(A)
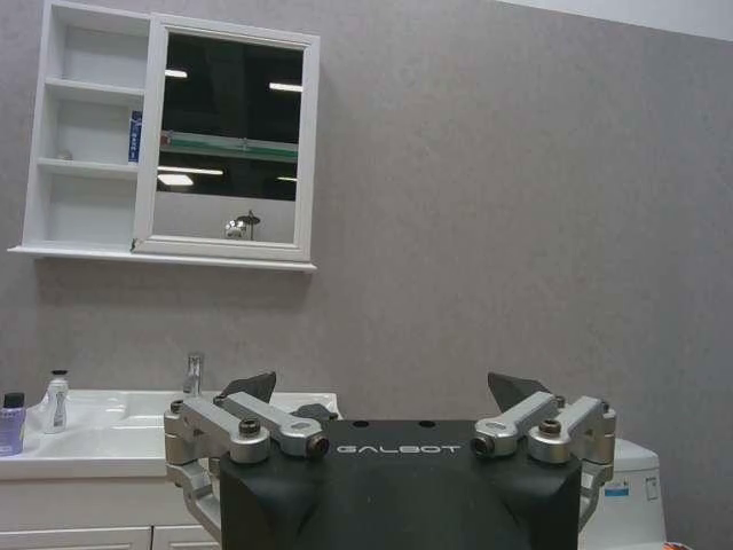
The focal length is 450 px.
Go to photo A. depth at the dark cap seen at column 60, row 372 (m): 1.06
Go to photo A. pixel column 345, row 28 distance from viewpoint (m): 1.41
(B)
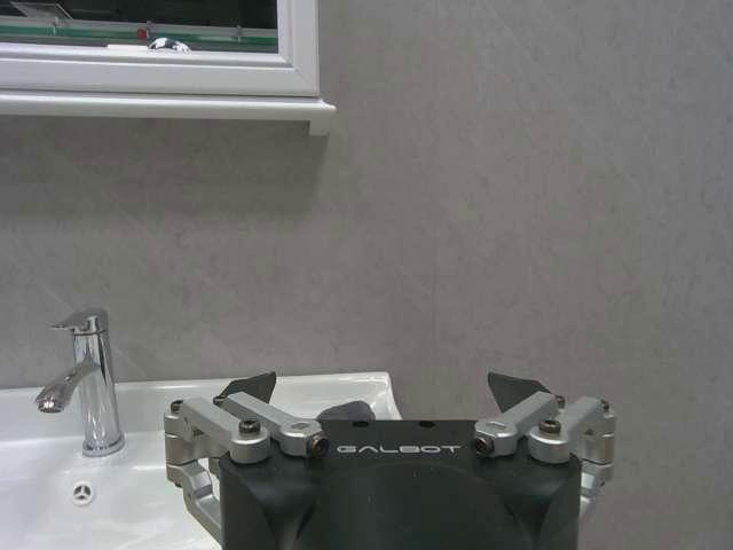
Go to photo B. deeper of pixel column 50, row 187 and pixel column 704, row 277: pixel column 704, row 277
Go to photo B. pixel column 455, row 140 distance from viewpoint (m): 0.67
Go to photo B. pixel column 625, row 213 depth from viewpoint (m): 0.72
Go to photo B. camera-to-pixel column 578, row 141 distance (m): 0.69
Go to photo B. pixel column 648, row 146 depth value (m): 0.71
